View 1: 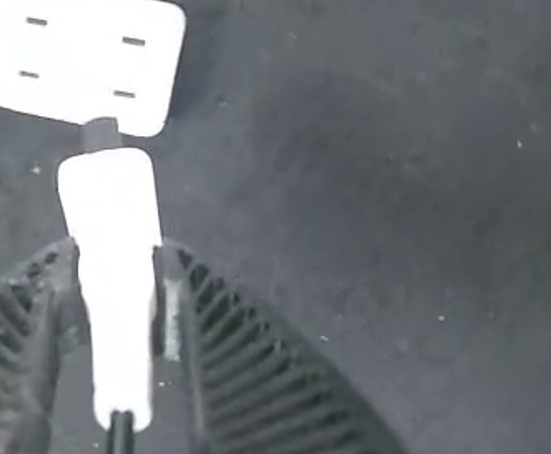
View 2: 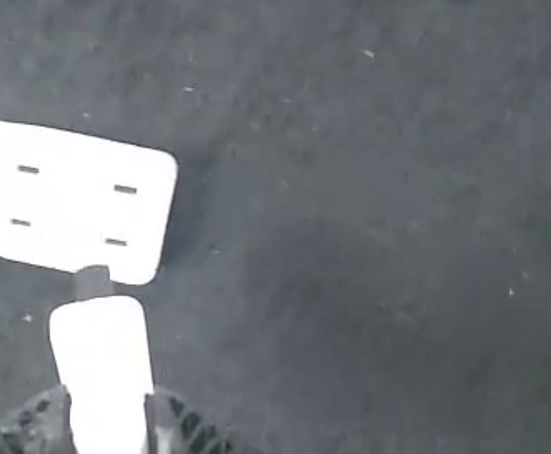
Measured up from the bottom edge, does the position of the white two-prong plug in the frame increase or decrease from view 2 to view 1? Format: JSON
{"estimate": "increase"}
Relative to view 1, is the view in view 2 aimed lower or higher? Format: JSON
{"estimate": "higher"}
